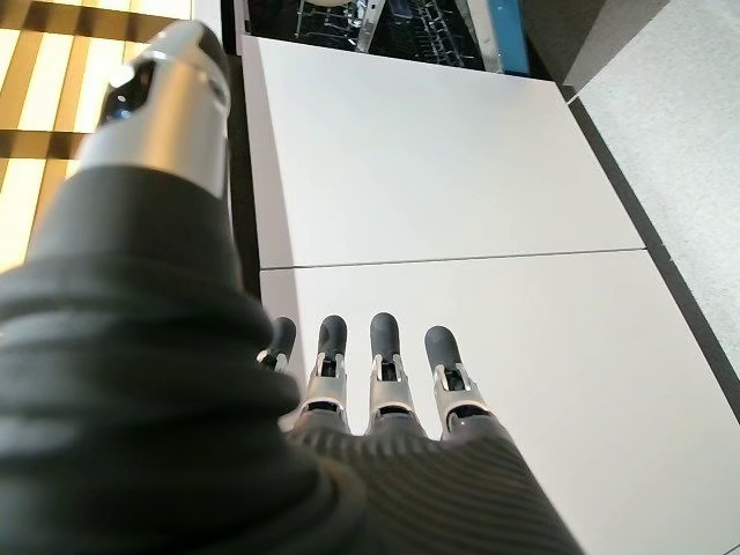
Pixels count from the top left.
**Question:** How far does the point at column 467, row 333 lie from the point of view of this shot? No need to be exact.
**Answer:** 0.46 meters

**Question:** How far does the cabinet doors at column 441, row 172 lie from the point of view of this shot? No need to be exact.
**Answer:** 0.57 meters

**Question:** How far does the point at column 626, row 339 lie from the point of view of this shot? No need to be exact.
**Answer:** 0.52 meters

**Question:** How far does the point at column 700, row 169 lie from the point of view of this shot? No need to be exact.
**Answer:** 0.60 meters

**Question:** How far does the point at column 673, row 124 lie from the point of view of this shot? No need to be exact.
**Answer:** 0.64 meters

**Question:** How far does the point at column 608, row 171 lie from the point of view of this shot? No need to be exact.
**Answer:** 0.70 meters

